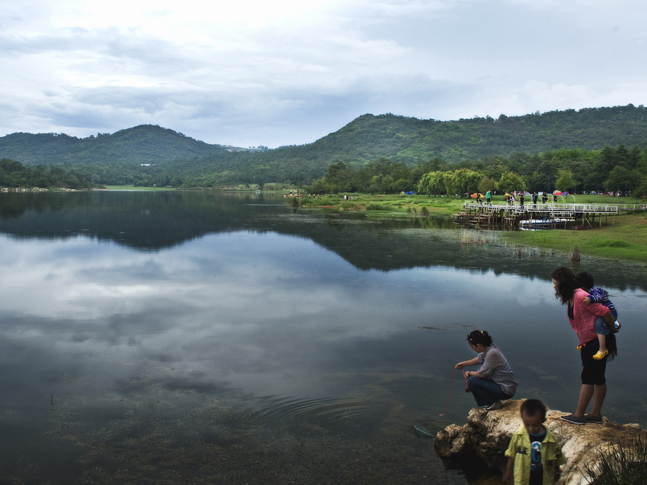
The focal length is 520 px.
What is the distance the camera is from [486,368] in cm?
719

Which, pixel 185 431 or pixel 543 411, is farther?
pixel 185 431

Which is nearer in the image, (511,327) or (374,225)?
(511,327)

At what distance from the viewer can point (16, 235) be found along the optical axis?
3569 centimetres

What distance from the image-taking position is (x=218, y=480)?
22.7 feet

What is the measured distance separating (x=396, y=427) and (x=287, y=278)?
1341 cm

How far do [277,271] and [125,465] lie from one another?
15.9 meters

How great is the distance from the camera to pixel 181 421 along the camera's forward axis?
336 inches

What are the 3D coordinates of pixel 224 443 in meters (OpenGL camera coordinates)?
(-1.49, -3.02, -7.87)

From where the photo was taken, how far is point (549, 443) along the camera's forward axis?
16.9 ft

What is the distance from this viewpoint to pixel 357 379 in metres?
10.3

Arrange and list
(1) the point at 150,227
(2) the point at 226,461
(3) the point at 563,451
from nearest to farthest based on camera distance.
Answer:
(3) the point at 563,451 < (2) the point at 226,461 < (1) the point at 150,227

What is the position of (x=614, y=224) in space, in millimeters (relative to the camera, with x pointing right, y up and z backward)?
(23195, 1446, -41290)

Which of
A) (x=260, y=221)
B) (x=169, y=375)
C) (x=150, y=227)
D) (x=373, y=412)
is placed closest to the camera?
(x=373, y=412)

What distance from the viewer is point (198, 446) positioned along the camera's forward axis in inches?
305

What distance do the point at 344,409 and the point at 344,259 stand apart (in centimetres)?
1744

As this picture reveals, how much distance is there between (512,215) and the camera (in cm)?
4836

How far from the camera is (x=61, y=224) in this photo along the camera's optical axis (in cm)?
4555

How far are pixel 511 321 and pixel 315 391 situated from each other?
24.0 feet

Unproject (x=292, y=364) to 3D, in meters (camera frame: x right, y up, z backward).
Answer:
(-0.67, -2.62, -11.20)

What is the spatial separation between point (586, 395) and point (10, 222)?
50.5 metres

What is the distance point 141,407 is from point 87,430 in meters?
0.98

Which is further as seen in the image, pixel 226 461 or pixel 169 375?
pixel 169 375
